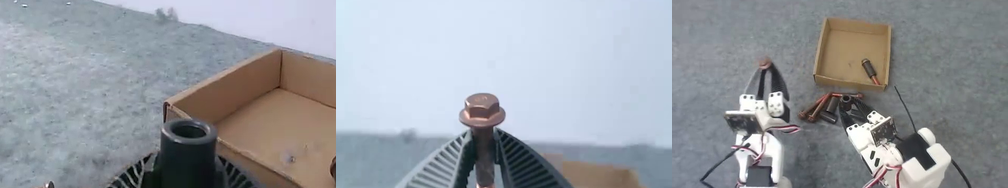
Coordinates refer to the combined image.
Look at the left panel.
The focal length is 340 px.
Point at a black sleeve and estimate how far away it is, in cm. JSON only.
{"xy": [186, 159], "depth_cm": 10.4}
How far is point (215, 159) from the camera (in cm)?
11.5
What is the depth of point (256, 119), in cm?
29.7
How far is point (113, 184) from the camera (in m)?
0.10
